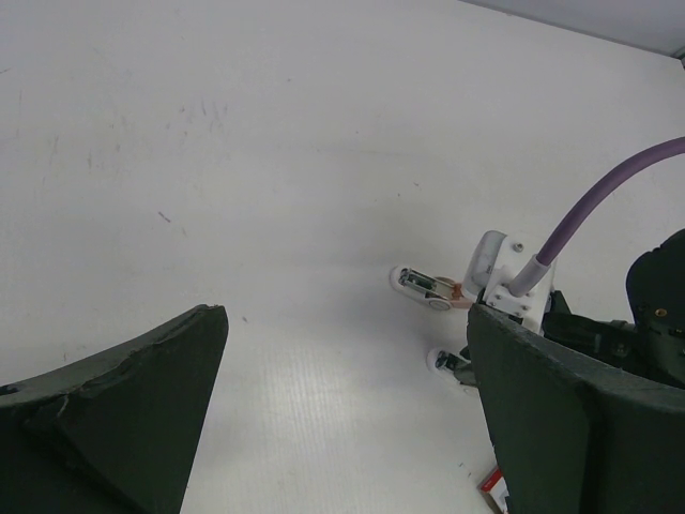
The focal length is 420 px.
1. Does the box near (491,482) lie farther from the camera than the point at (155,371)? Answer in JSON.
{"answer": true}
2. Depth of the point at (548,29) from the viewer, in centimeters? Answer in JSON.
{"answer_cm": 63.5}
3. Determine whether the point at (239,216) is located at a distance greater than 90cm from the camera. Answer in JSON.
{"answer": false}
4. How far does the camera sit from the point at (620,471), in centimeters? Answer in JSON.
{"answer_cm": 6.5}
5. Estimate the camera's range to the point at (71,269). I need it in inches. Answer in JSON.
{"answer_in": 12.7}
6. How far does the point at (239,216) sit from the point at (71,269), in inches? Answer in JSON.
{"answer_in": 5.5}
